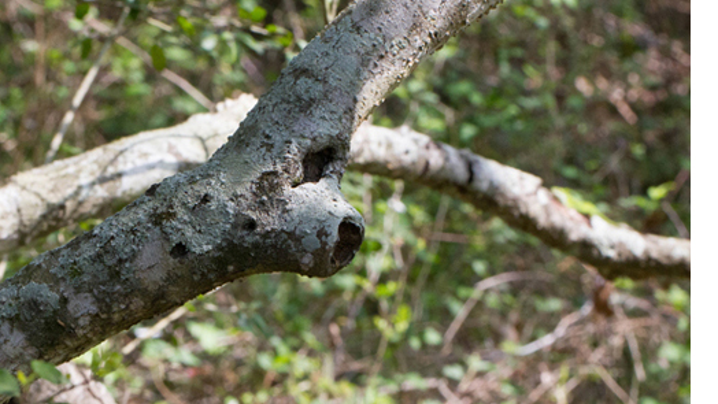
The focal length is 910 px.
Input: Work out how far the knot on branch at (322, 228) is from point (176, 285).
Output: About 84 millimetres.
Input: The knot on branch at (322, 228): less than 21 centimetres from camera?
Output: No
